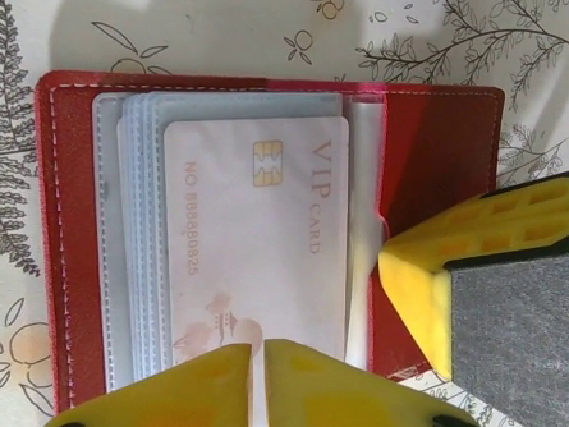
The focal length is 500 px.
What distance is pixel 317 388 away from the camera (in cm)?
7.4

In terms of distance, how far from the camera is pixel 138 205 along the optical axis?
11.1 cm

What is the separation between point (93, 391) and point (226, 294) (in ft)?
0.130

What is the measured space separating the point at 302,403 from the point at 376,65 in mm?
116

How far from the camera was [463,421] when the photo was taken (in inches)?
2.59

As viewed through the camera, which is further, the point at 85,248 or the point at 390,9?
the point at 390,9

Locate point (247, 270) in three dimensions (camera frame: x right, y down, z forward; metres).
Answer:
(-0.010, 0.014, 0.127)

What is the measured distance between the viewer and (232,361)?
0.269ft

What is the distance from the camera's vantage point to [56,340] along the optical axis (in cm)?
11.4

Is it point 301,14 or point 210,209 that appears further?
point 301,14

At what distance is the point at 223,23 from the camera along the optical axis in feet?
0.411

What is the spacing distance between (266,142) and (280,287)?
1.52 inches

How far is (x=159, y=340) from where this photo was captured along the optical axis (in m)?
0.118

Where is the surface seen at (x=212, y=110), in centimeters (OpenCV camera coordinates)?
(-1.7, -2.4, 11.5)

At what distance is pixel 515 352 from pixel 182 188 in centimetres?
9.1

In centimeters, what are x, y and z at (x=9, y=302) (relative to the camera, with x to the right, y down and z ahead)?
(-6.2, 2.0, 10.9)

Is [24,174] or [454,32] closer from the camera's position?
[24,174]

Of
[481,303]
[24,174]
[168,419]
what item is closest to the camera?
[168,419]

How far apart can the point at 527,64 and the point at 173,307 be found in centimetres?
17.0

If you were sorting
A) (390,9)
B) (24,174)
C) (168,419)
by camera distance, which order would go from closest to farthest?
1. (168,419)
2. (24,174)
3. (390,9)

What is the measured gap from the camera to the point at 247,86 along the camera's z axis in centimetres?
13.2

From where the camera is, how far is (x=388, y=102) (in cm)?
15.7

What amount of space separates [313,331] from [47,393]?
71 millimetres
